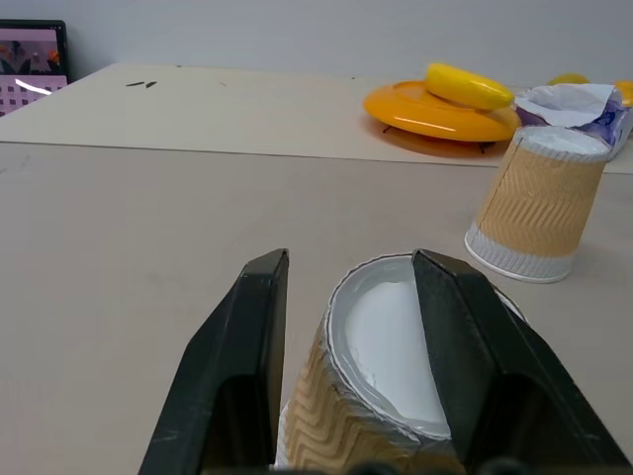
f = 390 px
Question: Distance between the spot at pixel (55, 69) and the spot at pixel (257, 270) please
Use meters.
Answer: roughly 0.812m

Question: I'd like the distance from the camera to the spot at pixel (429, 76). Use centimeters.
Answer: Its depth is about 47.1cm.

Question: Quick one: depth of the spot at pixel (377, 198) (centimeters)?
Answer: Roughly 33.4cm.

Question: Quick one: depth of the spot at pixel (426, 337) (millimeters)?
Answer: Close to 95mm.

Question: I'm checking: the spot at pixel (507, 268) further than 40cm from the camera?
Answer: no

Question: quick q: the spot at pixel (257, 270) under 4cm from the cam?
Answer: no

